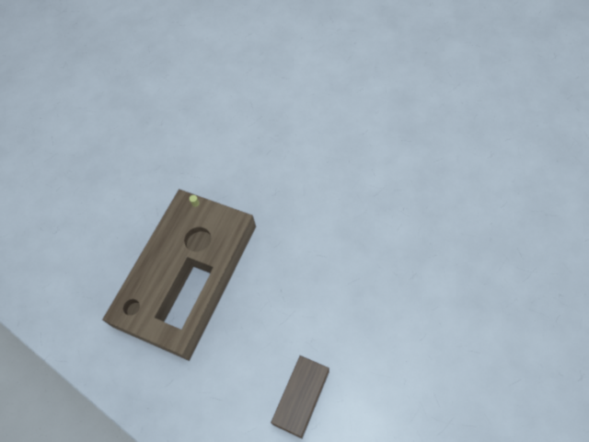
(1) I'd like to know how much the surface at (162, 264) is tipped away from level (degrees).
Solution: 0°
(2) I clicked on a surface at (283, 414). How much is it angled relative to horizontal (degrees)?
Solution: 0°
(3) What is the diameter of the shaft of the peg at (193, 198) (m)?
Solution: 0.011 meters
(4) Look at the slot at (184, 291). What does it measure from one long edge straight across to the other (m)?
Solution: 0.040 meters
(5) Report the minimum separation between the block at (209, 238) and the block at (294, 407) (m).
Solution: 0.131 meters
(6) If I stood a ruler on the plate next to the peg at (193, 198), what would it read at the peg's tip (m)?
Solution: 0.015 meters
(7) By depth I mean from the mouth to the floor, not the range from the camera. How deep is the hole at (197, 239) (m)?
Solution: 0.015 meters
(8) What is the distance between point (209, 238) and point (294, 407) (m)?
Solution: 0.254 meters
